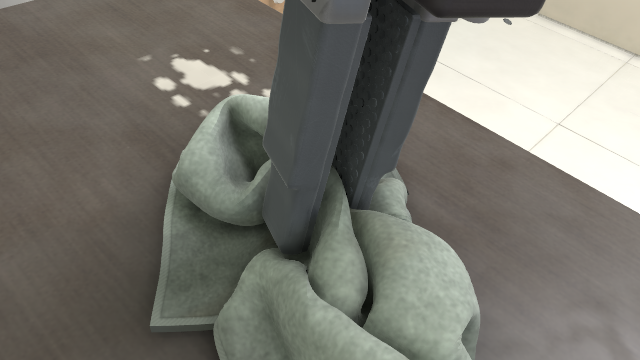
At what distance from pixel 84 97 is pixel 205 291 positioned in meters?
0.147

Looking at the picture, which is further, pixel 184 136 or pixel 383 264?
pixel 184 136

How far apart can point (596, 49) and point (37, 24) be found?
7.042ft

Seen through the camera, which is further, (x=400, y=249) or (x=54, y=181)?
(x=54, y=181)

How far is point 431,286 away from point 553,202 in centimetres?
12.2

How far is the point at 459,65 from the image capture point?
5.971 ft

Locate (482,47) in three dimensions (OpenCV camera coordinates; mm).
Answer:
(617, -503, 1932)

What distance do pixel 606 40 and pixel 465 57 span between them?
2.135ft

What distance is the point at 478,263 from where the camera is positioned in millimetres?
218

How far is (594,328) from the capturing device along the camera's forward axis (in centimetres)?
20.0

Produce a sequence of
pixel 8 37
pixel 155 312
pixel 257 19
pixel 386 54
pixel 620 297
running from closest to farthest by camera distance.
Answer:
pixel 386 54
pixel 155 312
pixel 620 297
pixel 8 37
pixel 257 19

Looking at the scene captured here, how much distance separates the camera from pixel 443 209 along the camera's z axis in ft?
0.785

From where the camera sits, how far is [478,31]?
2025 millimetres

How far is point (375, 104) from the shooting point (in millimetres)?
167

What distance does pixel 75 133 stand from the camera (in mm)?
255

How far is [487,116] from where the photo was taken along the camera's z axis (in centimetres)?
160.8

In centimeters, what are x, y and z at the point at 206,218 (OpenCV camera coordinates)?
(-4.9, 1.7, 21.8)

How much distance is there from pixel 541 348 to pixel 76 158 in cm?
21.8

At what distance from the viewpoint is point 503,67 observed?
183.8 centimetres

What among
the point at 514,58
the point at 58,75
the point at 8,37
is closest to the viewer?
the point at 58,75

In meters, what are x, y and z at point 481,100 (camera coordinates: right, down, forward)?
(0.530, -0.261, 1.670)

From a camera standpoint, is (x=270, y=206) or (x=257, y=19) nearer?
(x=270, y=206)

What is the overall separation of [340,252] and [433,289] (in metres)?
0.033
